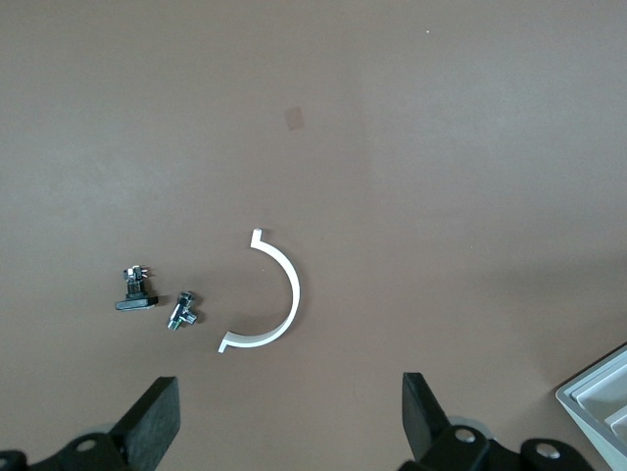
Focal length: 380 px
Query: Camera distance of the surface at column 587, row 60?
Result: approx. 50.4 cm
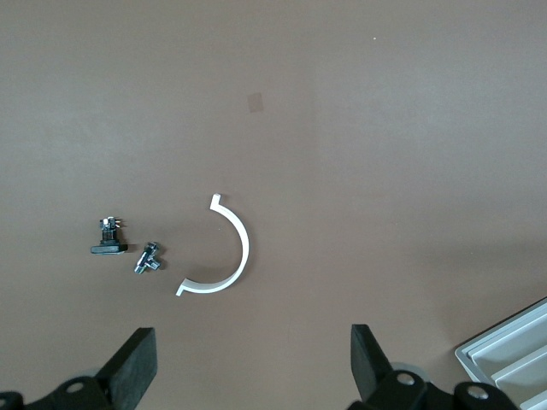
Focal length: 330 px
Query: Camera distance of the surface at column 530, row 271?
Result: approx. 56.3 cm
